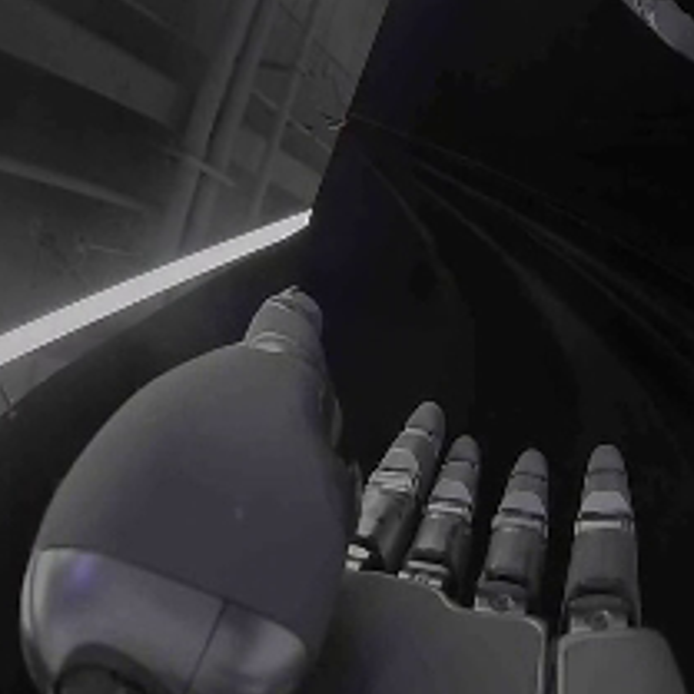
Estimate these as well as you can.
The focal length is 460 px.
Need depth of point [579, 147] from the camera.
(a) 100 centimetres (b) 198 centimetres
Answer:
(a)
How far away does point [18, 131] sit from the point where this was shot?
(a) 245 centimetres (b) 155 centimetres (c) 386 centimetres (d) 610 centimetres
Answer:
(b)
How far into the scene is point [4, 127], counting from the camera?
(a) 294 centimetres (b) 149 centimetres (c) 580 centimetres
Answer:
(b)
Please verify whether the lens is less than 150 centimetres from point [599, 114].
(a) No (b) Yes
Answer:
(b)
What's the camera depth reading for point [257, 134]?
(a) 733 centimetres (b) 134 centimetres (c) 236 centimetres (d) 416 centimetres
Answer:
(c)
